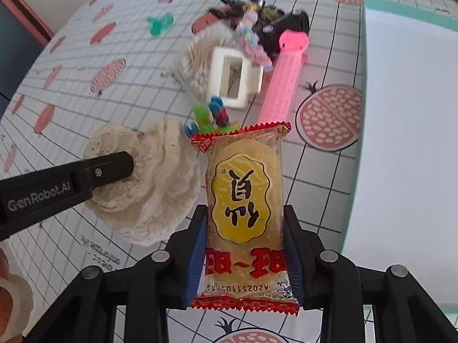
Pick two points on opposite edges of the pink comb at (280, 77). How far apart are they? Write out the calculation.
Actual size ≈ 2.2 cm
Edge pixels: (272, 75), (297, 82)
Size in the image = sqrt((297 - 272)^2 + (82 - 75)^2) = 26 px
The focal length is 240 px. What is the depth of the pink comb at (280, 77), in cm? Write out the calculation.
Distance from the camera = focal length * actual size / size in the image = 240 * 2.2 / 26 = 20.3 cm
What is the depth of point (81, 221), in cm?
21.8
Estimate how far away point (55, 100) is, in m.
0.356
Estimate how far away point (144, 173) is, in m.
0.141
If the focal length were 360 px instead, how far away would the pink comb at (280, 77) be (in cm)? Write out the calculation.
Distance from the camera = focal length * actual size / size in the image = 360 * 2.2 / 26 = 30.5 cm
